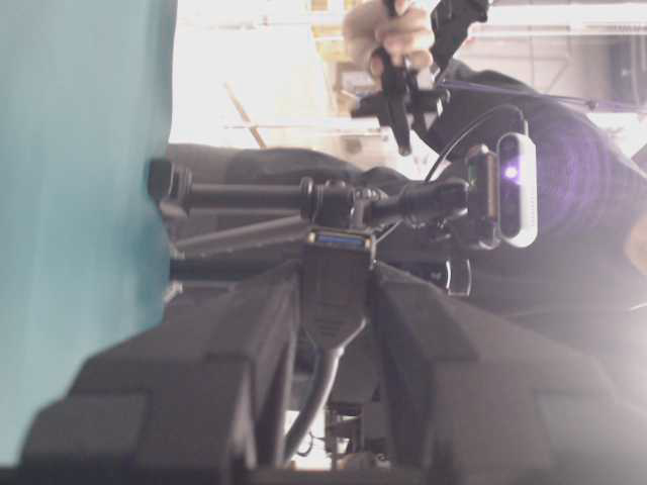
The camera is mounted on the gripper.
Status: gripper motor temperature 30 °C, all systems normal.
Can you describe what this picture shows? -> A dark gripper holds a cable connector beside a teal surface, with a camera on a black mounting arm and a person's hand holding a black device in the bright background.
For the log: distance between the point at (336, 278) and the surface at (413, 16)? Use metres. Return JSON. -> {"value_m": 0.419}
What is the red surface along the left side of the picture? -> The surface along the left side is teal, not red, and it looks like a plain flat surface such as a tabletop.
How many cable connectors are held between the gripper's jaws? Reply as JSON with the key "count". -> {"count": 1}
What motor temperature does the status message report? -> 30 °C
